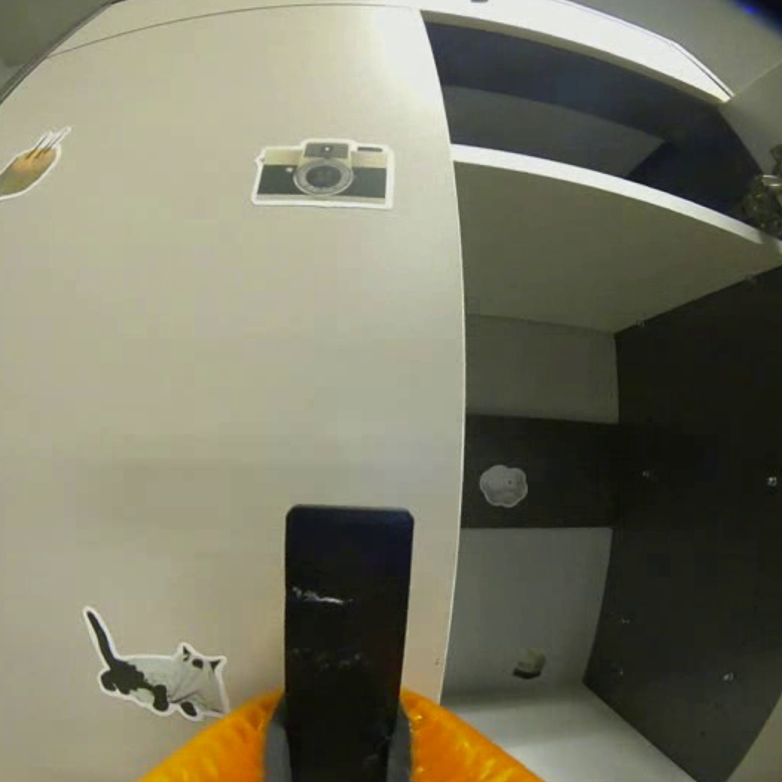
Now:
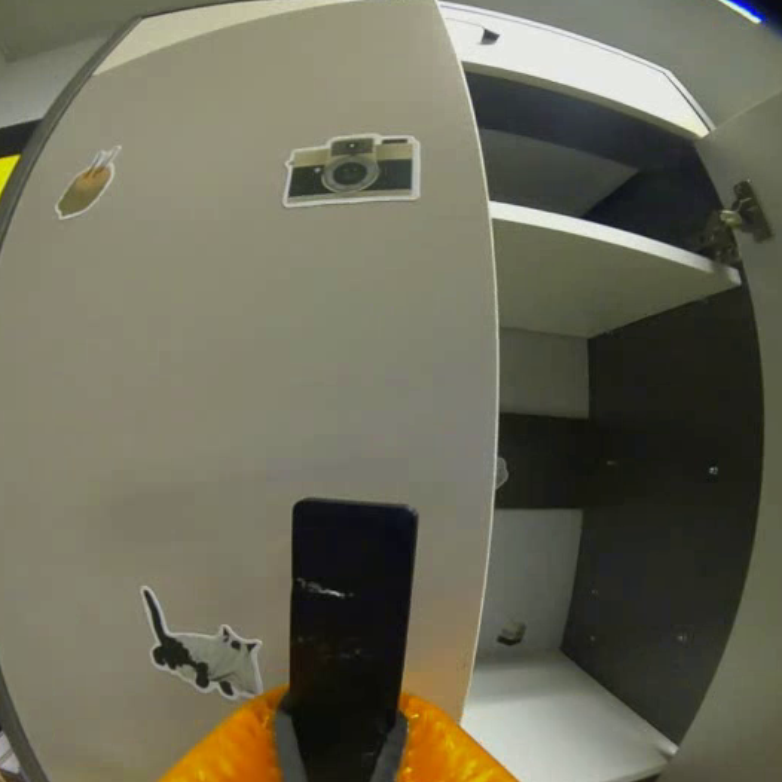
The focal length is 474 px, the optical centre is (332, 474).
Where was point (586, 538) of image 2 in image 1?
[615, 560]
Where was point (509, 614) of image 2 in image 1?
[525, 645]
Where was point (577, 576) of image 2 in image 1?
[604, 601]
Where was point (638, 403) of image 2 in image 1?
[676, 403]
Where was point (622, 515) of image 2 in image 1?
[658, 533]
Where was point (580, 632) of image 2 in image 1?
[606, 666]
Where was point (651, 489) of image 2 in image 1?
[694, 504]
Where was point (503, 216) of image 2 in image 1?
[514, 163]
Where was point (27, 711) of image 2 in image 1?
out of view
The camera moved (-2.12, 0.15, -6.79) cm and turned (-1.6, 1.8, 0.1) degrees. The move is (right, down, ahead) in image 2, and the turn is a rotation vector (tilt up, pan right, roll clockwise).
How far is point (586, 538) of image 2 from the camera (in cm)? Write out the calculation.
In image 1: (615, 560)
Lens distortion: too large to triangulate
Depth by eye ≈ 51.8 cm
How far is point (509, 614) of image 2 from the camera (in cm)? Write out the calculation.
In image 1: (525, 645)
Lens distortion: too large to triangulate
Depth by eye ≈ 54.7 cm
